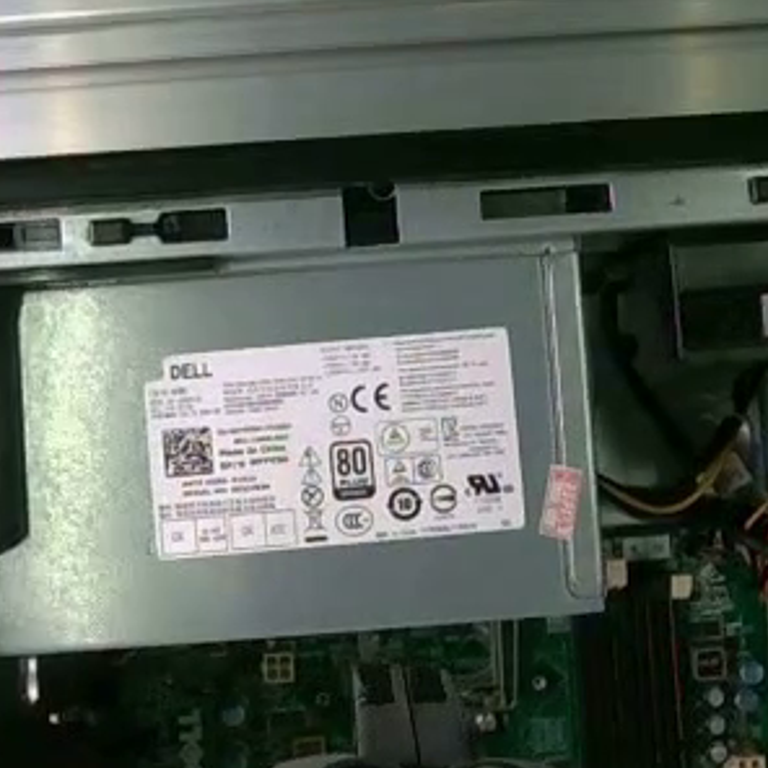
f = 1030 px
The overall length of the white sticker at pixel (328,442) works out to 3.0 inches.
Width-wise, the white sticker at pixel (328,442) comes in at 1.7 inches.
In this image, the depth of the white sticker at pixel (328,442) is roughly 8.5 inches.
